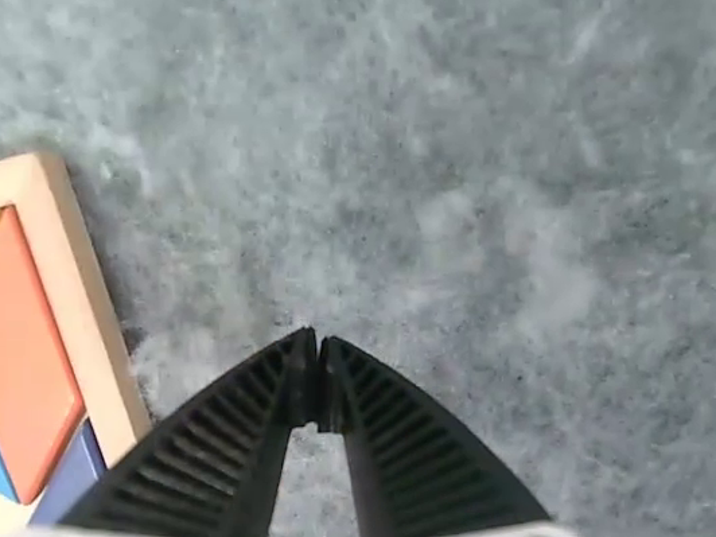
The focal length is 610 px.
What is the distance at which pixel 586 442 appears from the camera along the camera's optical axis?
14.6 centimetres

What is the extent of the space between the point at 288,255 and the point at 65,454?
0.074 meters

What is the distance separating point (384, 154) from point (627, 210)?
0.055 metres

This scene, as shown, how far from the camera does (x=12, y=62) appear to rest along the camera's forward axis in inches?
5.43

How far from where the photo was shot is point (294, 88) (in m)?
0.134

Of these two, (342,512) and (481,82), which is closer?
(481,82)

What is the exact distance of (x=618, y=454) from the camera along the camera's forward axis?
0.146 metres

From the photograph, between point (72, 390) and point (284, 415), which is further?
point (72, 390)

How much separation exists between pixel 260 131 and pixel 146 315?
53mm

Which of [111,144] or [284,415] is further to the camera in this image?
[111,144]

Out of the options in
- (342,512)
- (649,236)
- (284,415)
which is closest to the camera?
(284,415)

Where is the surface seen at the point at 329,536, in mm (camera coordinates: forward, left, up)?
(158, 7, -69)

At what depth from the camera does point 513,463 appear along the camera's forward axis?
149 millimetres

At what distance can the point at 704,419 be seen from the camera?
0.465ft

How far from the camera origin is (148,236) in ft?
0.475

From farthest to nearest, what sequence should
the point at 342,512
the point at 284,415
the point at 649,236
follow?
the point at 342,512, the point at 649,236, the point at 284,415

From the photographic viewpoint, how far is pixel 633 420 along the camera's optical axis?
5.64 inches

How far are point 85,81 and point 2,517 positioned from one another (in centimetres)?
11.7

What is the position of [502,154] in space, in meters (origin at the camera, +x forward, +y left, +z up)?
(0.132, -0.032, 0.025)

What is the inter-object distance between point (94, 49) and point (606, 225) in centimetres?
12.0

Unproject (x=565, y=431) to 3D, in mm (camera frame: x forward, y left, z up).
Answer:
(145, -50, -39)

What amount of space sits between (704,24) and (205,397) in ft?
0.400

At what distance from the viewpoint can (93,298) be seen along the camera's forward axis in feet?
0.466
